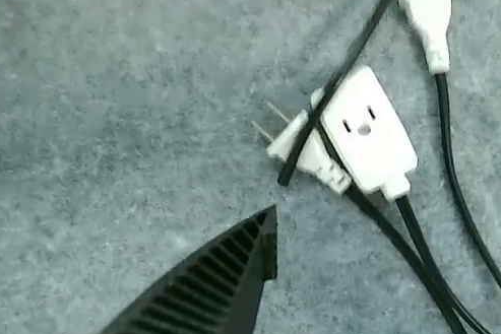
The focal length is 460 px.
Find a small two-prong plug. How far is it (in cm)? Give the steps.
Location: (425, 1)
Edges: (405, 11), (450, 14)
Size in the image = sqrt((450 - 405)^2 + (14 - 11)^2) = 45 px
Physical size: about 2.0 cm
Depth = focal length * physical size / size in the image = 460 * 2.0 / 45 = 20.4 cm
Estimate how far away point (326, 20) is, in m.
0.220
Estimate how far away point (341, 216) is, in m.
0.213
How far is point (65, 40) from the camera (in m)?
0.226
